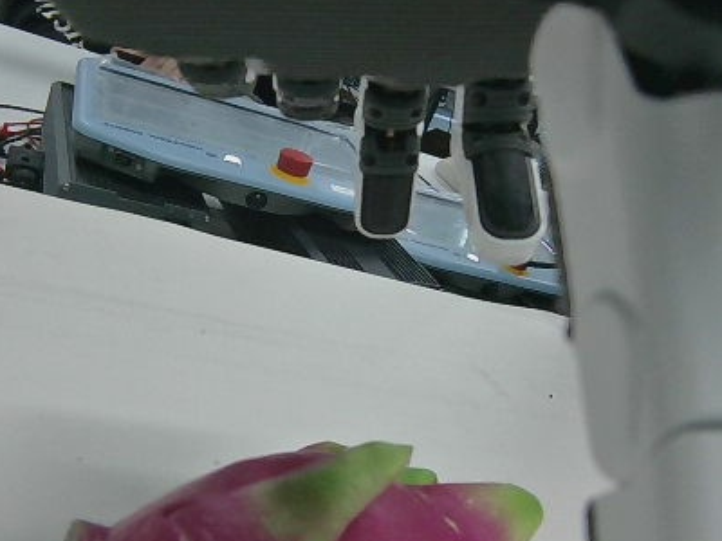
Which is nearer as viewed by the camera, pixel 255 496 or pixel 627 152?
pixel 627 152

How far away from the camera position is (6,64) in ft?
3.142

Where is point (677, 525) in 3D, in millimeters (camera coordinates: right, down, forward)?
(28, 23, 77)

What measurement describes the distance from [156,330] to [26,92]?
0.580 meters

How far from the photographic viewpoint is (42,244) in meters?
0.467

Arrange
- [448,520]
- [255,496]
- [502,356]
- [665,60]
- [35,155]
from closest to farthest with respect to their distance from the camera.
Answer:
[665,60], [255,496], [448,520], [502,356], [35,155]

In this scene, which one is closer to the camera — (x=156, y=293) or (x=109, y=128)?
(x=156, y=293)

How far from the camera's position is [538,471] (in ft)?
1.536

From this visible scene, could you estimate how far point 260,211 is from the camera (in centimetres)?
69.9

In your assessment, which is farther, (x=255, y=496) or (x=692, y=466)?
(x=255, y=496)

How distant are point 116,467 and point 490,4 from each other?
0.296m

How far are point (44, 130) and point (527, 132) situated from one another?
2.117 feet

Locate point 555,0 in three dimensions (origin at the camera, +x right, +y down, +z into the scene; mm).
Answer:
(19, -26, 83)

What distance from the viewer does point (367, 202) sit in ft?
0.693

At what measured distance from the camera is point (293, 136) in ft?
2.658

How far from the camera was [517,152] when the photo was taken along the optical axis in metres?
0.190

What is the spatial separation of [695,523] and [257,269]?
19.02 inches

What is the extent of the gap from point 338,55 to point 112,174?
587 mm

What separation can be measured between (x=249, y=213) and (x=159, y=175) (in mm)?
86

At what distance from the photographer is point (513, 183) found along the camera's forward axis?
0.191 meters

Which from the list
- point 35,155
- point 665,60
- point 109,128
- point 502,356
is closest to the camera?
point 665,60

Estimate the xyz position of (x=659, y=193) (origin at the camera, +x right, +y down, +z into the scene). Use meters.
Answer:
(0.027, -0.007, 0.077)

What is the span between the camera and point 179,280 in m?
0.495
